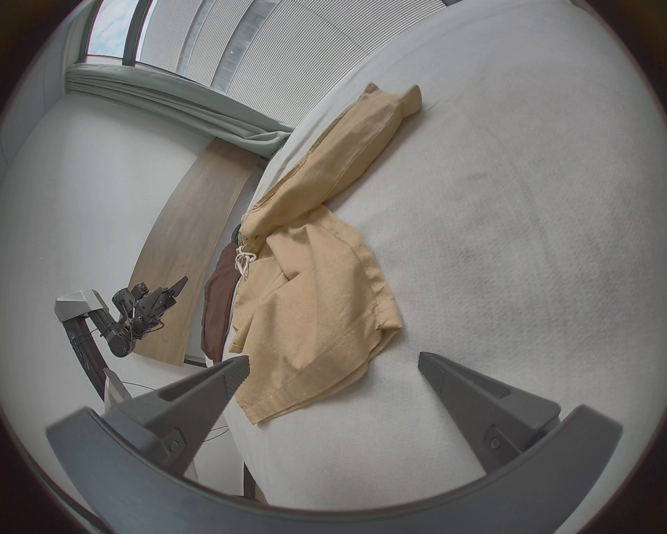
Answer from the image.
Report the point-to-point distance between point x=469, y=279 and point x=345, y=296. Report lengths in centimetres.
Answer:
It comes to 7.3 centimetres.
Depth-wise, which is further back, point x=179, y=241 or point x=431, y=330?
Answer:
Point x=179, y=241 is further away.
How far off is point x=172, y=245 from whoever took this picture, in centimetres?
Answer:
Depth: 77.2 centimetres.
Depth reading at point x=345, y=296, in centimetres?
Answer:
Depth: 11.7 centimetres.
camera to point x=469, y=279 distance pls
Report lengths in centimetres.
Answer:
About 7.1 centimetres from the camera.
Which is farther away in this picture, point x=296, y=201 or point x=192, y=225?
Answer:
The farther one is point x=192, y=225.
